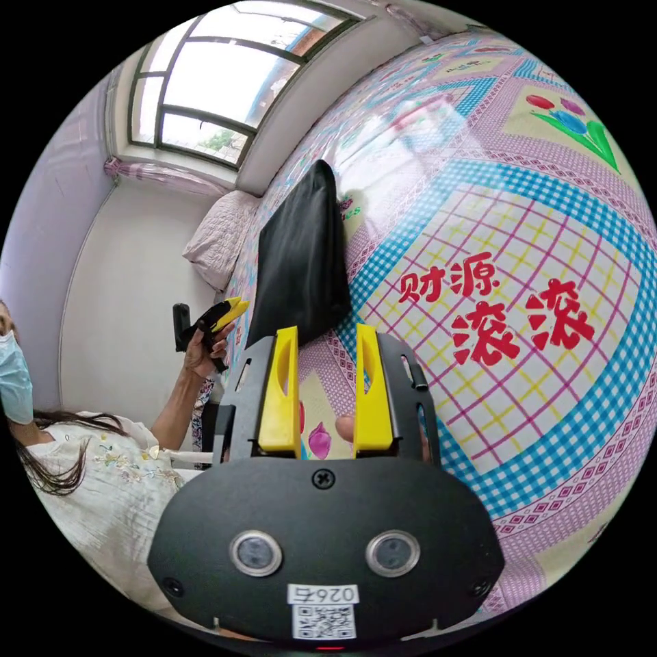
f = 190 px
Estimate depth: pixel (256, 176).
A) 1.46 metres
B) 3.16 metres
A
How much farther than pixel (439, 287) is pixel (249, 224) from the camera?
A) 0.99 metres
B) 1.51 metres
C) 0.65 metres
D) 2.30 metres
B
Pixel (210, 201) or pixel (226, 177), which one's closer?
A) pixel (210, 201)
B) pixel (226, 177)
B
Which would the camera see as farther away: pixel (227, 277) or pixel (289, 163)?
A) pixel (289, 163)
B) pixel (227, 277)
B
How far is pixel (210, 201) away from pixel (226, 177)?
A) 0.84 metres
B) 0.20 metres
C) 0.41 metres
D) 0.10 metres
C
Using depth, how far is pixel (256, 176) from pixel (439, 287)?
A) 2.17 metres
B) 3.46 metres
A
